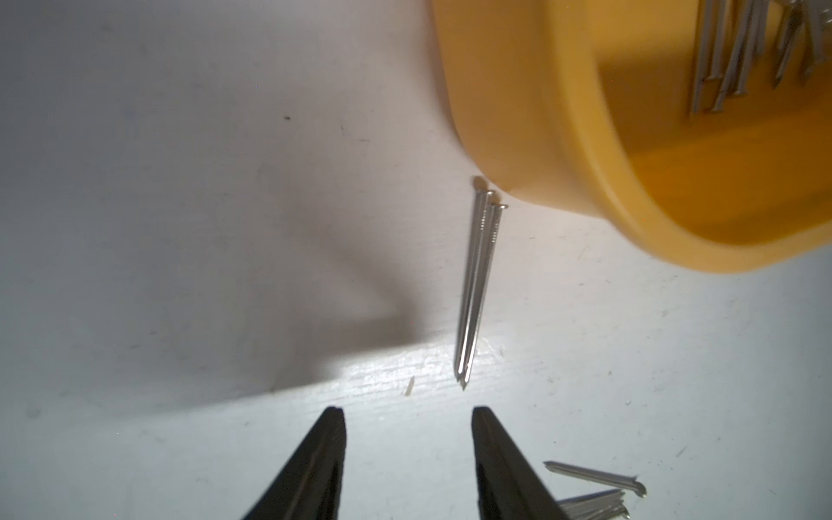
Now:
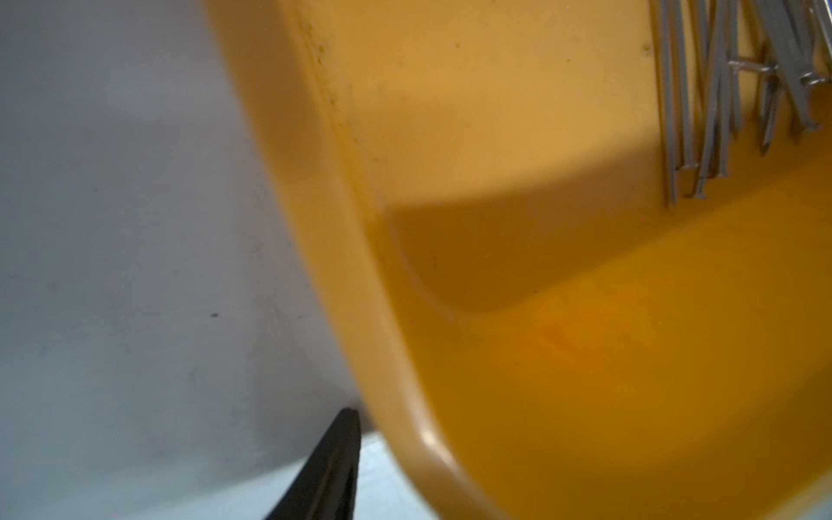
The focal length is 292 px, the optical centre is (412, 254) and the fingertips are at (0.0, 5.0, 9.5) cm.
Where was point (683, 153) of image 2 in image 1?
[711, 65]
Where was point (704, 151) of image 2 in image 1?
[728, 66]
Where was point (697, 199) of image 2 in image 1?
[714, 114]
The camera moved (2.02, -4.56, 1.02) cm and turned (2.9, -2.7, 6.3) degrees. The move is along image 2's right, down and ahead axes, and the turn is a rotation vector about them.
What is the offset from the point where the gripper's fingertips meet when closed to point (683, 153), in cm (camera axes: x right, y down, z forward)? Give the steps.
In image 1: (711, 65)
Lens distortion: small
With the camera's turn undone = (711, 65) rotated by (-2.9, 2.7, -6.3) degrees = (707, 44)
Parallax in y = 44 - 153 = -109 px
Pixels from centre = 44 - 254 = -210 px
Depth = (focal length * move down - pixels from centre * move ahead) / parallax = (292 * (-4.56) - (-210) * 1.02) / (-109) = (-1331.52 - (-214.2)) / (-109) = -1117.32 / (-109) = 10.3 cm
Right of the camera ~ 9.6 cm
Down from the camera ~ -3.4 cm
From the fingertips = (right, down, depth) - fingertips = (9.6, -3.4, 10.3) - (0.0, 5.0, 9.5) = (9.6, -8.4, 0.8) cm
Is that point where the fingertips would close? no
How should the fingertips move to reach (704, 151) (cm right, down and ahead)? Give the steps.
In image 1: (728, 66)
Lens distortion: small
With the camera's turn undone = (728, 66) rotated by (-2.9, 2.7, -6.3) degrees = (725, 43)
Parallax in y = 43 - 151 = -108 px
Pixels from centre = 43 - 254 = -211 px
Depth = (focal length * move down - pixels from centre * move ahead) / parallax = (292 * (-4.56) - (-211) * 1.02) / (-108) = (-1331.52 - (-215.22)) / (-108) = -1116.3 / (-108) = 10.3 cm
Right of the camera ~ 10.4 cm
Down from the camera ~ -3.5 cm
From the fingertips = (right, down, depth) - fingertips = (10.4, -3.5, 10.3) - (0.0, 5.0, 9.5) = (10.4, -8.5, 0.8) cm
Is that point where the fingertips would close? no
